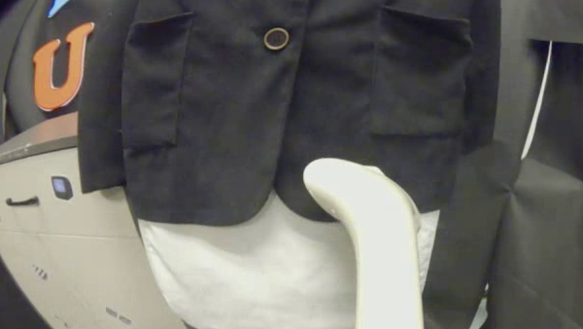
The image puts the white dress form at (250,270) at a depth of 317 mm.
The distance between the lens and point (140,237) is 386 mm.
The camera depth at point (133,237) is 383 mm.
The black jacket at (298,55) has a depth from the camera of 269 mm.
